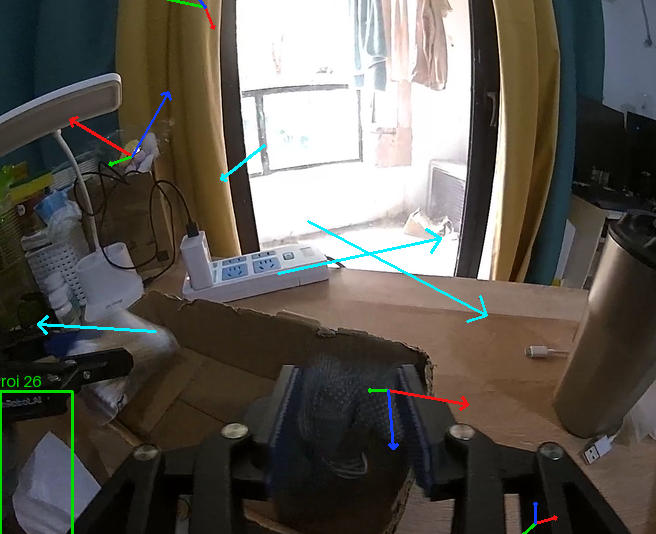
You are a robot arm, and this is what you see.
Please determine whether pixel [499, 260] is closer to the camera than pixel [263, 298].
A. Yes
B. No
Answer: B
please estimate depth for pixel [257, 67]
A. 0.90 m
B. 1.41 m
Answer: B
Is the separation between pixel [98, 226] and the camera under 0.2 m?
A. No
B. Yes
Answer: A
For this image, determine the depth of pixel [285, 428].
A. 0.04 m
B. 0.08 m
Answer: B
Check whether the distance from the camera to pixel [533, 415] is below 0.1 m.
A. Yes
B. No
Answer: B
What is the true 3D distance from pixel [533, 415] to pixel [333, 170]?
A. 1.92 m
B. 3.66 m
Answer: A
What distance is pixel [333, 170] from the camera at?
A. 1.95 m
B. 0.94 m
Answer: A
